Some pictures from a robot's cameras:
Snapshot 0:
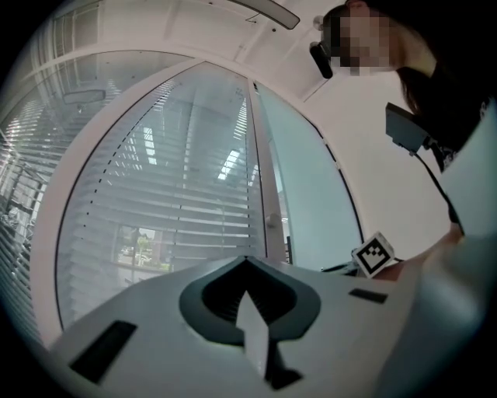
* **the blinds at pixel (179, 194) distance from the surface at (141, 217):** 8 cm
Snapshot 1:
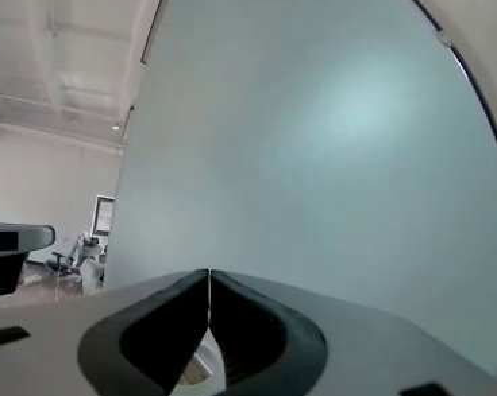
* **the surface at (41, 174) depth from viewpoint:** 302 cm
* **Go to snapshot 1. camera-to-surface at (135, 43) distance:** 211 cm
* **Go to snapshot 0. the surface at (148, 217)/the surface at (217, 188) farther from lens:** the surface at (217, 188)
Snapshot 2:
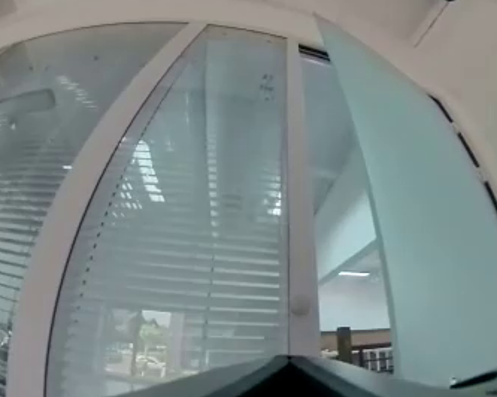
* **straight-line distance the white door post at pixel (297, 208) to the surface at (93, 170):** 43 cm
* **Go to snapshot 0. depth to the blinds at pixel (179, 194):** 21 cm
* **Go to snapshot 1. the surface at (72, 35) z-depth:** 162 cm
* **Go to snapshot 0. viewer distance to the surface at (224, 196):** 25 cm
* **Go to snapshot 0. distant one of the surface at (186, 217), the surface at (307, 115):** the surface at (307, 115)
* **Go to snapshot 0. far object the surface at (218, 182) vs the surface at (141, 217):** the surface at (218, 182)
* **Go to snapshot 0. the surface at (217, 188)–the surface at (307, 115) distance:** 149 cm
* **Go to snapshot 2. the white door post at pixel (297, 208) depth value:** 45 cm
